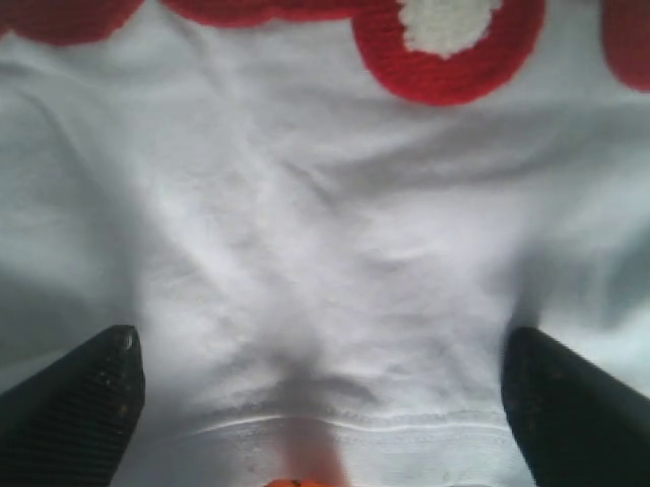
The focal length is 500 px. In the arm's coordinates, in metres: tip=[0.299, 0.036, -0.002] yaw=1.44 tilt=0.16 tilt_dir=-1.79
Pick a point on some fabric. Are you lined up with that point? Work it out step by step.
Fabric: at (317, 242)
Going straight down, the gripper lands at: (324, 341)
Offset right in the image ≈ -0.002 m
Offset up in the image ≈ 0.026 m
Image right, in the arm's axes = (cos(yaw), sin(yaw)) = (cos(1.44), sin(1.44)) = (0.130, 0.991)
Image up, in the arm's axes = (-sin(yaw), cos(yaw)) = (-0.991, 0.130)
Move = offset right × image right + offset up × image up = -0.002 × (0.130, 0.991) + 0.026 × (-0.991, 0.130) = (-0.026, 0.001) m
Target = tip + move = (0.299, 0.036) + (-0.026, 0.001) = (0.273, 0.037) m
Distance to move = √((-0.026)² + 0.001²) = 0.026 m
Lined up (within 0.02 m)? 0.026 ≥ 0.02, so no
